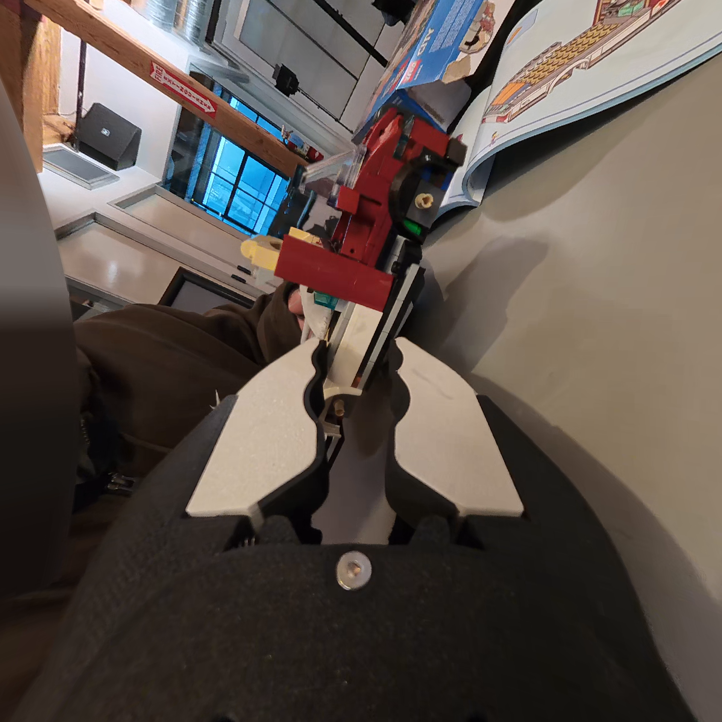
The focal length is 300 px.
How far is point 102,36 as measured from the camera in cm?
204.3

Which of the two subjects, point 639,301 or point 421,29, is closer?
point 639,301

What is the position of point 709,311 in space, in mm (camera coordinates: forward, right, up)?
(99, 114, 16)

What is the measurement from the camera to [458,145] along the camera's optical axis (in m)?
0.12

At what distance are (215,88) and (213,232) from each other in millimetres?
2079

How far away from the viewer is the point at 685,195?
119 mm

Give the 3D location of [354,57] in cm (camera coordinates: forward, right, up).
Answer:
(444.1, -9.6, 444.6)

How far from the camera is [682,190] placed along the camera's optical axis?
0.12 meters

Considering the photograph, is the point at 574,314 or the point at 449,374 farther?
the point at 574,314

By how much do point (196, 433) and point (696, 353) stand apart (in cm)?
15.5

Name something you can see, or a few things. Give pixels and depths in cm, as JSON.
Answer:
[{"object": "open picture booklet", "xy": [586, 58], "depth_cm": 17.4}, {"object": "blue cardboard box", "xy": [422, 50], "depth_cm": 30.6}]

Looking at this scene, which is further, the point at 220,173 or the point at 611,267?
the point at 220,173

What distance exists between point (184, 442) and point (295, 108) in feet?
19.21

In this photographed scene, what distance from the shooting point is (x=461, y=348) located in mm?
195

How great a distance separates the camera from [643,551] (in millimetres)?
91

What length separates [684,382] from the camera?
3.85 inches

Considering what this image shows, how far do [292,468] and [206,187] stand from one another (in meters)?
5.57

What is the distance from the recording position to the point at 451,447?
0.251ft
